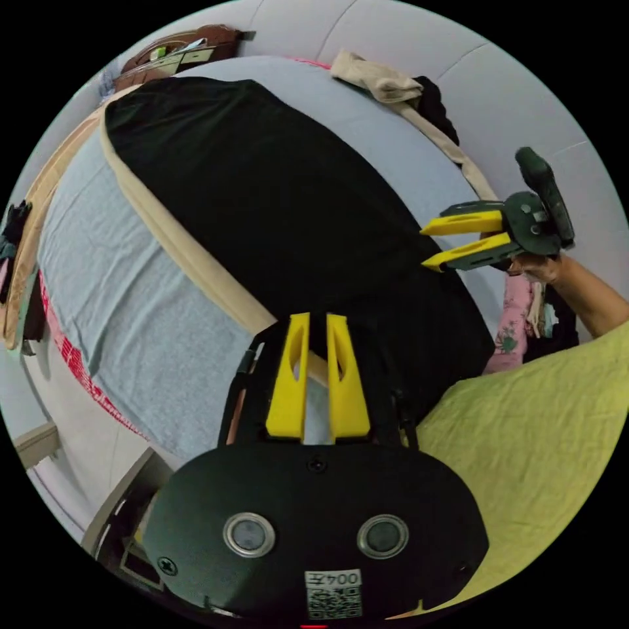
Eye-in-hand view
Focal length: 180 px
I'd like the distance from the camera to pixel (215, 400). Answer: Maybe 6.6 inches.
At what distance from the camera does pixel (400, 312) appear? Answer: Maybe 9.1 inches.
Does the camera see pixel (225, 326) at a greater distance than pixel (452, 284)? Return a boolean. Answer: False
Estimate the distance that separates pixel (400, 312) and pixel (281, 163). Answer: My estimate is 10.4 inches.
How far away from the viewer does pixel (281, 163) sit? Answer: Approximately 7.8 inches.
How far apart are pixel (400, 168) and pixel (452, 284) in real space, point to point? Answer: Close to 10.3 inches.
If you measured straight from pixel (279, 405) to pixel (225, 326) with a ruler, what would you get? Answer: Approximately 5.4 inches.
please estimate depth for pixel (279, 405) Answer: Pixel (279, 405) sits about 2.7 inches away.
